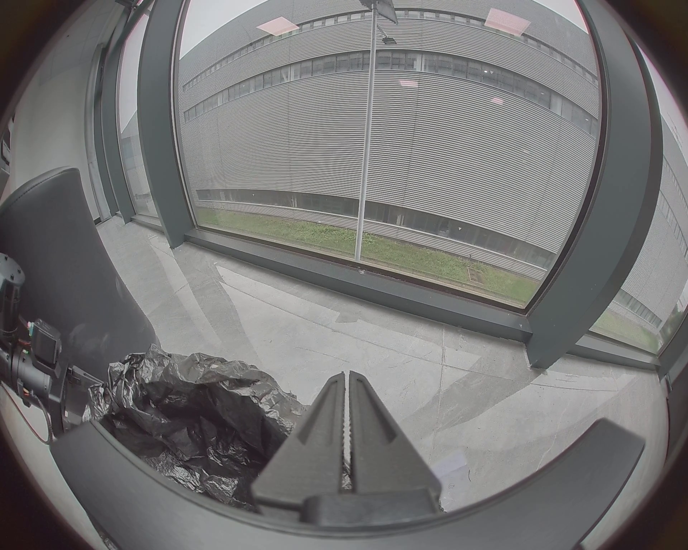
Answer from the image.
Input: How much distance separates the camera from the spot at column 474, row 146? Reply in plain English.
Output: Maybe 28.5 cm.
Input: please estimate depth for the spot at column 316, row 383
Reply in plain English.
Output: The camera is 32.6 cm from the spot at column 316, row 383.
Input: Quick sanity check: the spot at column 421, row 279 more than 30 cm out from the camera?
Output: yes
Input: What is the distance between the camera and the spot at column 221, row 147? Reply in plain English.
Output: Close to 50.2 cm.
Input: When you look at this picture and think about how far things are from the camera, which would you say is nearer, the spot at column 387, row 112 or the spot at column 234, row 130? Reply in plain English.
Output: The spot at column 387, row 112.
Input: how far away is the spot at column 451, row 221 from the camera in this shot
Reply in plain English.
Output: The depth is 39.3 cm.
